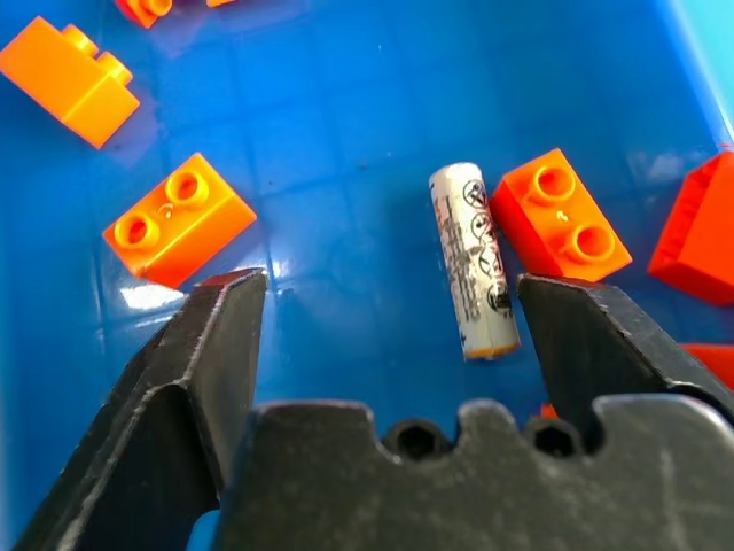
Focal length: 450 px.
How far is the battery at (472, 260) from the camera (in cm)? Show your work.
Actual span ≈ 4.7 cm
Opposite edges: (453, 165), (493, 357)
Apparent span = √((493 − 453)² + (357 − 165)²) = 196 px
Depth = focal length × actual span / apparent span = 450 × 4.7 / 196 = 10.8 cm
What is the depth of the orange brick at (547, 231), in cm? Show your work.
Actual span ≈ 2.2 cm
Opposite edges: (517, 252), (595, 201)
Apparent span = √((595 − 517)² + (252 − 201)²) = 93 px
Depth = focal length × actual span / apparent span = 450 × 2.2 / 93 = 10.6 cm
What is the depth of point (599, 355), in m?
0.075
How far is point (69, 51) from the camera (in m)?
0.122
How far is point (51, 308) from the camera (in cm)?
12.4
